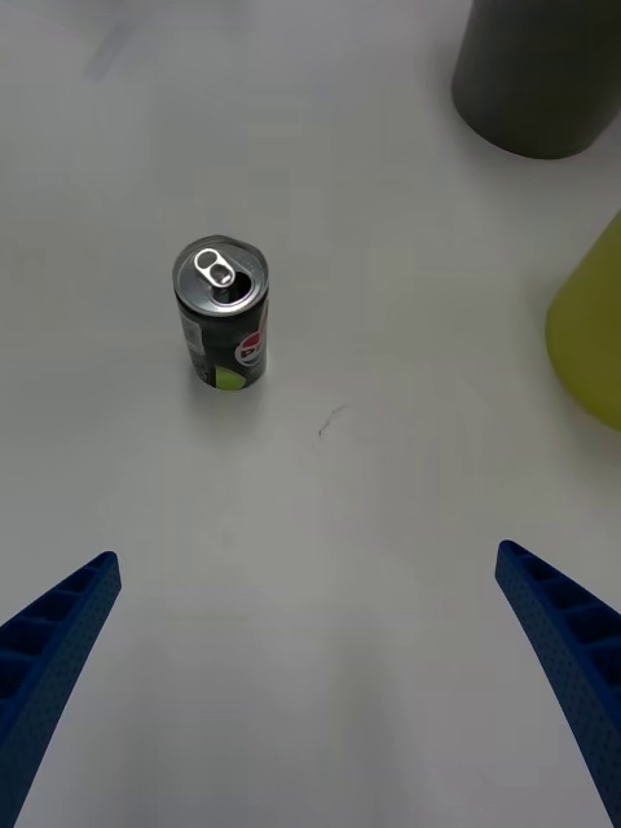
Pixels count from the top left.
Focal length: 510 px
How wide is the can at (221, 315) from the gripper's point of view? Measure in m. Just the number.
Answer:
0.047
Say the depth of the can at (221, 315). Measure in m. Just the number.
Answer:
0.265
